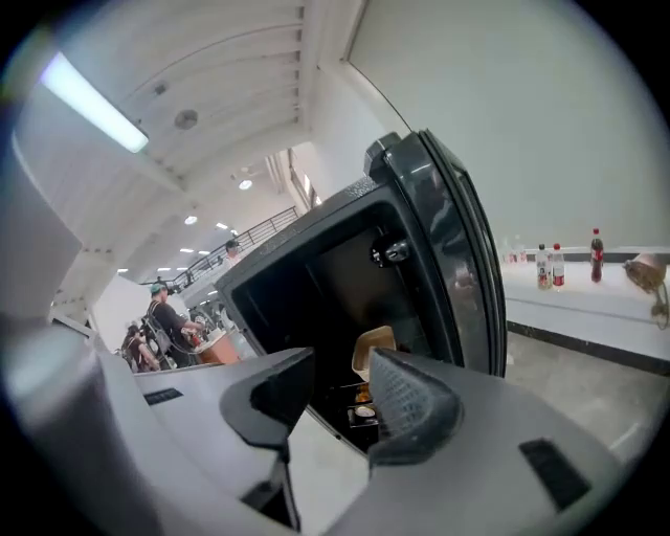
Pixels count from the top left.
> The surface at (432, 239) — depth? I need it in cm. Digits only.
15.0
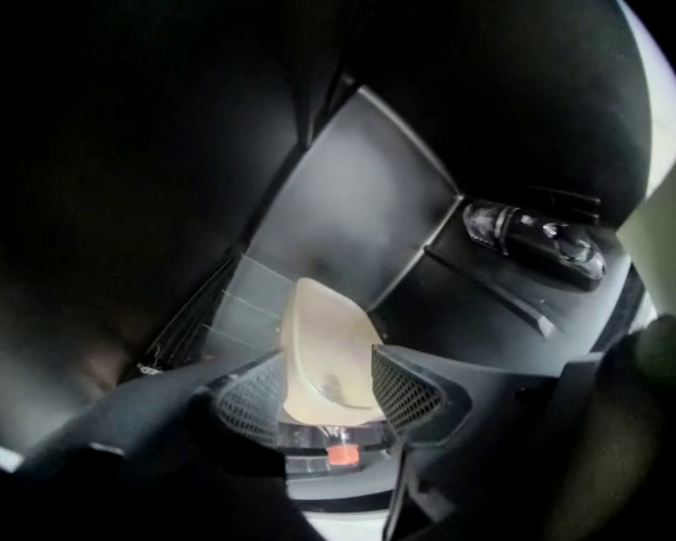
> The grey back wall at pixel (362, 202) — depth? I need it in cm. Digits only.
29.9
